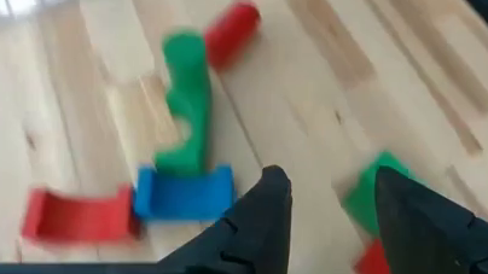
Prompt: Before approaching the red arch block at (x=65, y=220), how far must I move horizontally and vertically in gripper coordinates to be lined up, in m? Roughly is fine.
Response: left: 0.16 metres, down: 0.09 metres

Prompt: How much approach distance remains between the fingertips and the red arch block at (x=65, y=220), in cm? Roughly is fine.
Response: approximately 11 centimetres

